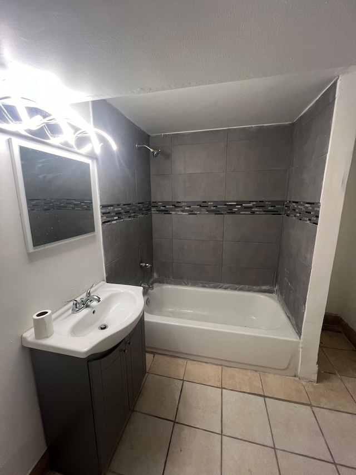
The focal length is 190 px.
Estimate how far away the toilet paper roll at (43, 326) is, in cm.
87.2
